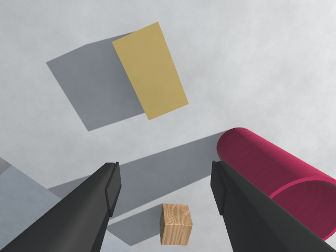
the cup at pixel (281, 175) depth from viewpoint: 13 cm.
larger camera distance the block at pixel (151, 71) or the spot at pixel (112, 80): The spot at pixel (112, 80).
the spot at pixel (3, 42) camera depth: 18 cm.
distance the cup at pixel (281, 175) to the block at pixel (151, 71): 13 cm.
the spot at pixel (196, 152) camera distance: 24 cm.
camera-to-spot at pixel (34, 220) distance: 123 cm.
